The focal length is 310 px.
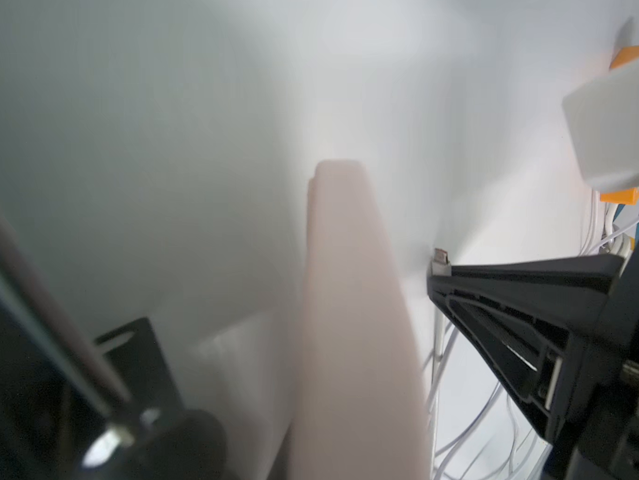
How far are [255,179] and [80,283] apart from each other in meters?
0.05

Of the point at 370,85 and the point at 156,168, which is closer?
the point at 156,168

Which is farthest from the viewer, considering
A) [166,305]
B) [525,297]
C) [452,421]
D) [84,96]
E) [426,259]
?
[452,421]

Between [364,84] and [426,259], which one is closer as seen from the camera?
[364,84]

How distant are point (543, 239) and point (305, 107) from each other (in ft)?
0.90

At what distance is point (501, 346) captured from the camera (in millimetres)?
155

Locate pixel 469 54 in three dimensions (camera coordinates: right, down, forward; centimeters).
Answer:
(7.6, -8.8, 15.1)

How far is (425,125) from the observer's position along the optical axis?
0.470 feet

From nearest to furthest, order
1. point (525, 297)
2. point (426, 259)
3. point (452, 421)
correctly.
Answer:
point (525, 297), point (426, 259), point (452, 421)

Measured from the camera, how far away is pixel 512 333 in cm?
14.6

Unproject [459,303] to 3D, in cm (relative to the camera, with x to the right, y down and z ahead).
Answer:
(7.3, 3.1, 16.2)

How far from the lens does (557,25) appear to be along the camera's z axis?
0.20 m

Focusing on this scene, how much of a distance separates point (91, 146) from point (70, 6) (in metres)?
0.03

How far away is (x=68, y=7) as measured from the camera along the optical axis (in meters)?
0.06

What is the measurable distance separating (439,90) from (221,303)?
0.13 m

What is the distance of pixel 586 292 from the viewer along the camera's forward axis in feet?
0.42

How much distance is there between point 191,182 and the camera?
0.284ft

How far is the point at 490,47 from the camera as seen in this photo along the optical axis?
16.2 centimetres

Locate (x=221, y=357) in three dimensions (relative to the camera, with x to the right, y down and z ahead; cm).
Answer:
(-3.3, 3.7, 10.9)

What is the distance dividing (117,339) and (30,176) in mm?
41

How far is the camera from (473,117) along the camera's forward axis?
0.17 metres

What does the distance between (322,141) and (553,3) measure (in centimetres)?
20.9
